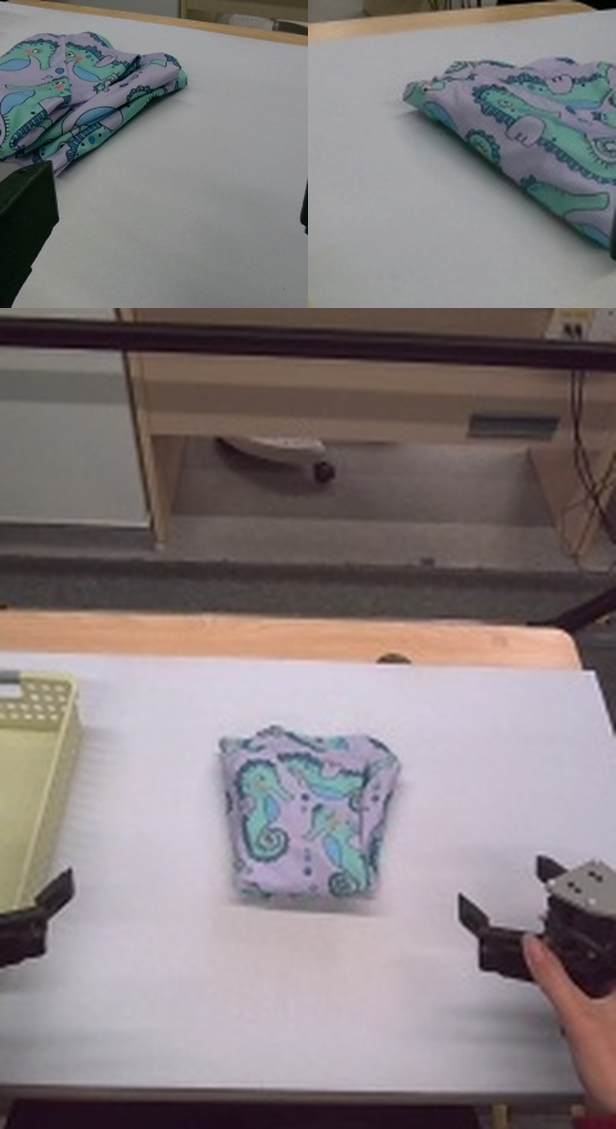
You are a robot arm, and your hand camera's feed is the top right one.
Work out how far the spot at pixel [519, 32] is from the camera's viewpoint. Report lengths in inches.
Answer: The spot at pixel [519, 32] sits about 21.9 in away.
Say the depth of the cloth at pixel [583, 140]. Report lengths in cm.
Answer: Estimated at 29.9 cm.
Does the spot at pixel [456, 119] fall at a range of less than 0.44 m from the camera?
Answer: Yes
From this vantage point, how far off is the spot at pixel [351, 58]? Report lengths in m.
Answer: Somewhere near 0.428 m.
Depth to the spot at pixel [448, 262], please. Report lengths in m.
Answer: The camera is 0.253 m from the spot at pixel [448, 262].
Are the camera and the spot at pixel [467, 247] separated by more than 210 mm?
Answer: Yes
